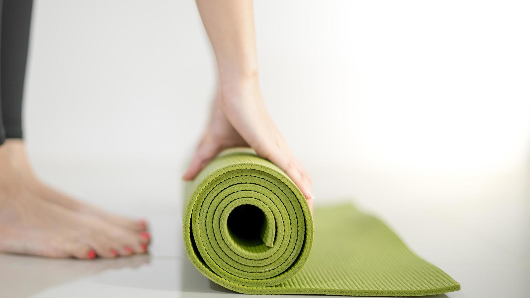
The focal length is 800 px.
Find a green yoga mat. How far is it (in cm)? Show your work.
Pixel: (288, 241)
Edge pixels: (186, 204), (458, 288)
Size in the image = sqrt((458 - 186)^2 + (288 - 204)^2) = 285 px
Real size: about 26.0 cm
Distance = focal length * real size / size in the image = 800 * 26.0 / 285 = 73.0 cm
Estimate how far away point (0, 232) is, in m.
0.838
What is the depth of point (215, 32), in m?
0.775
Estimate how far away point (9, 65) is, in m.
0.985
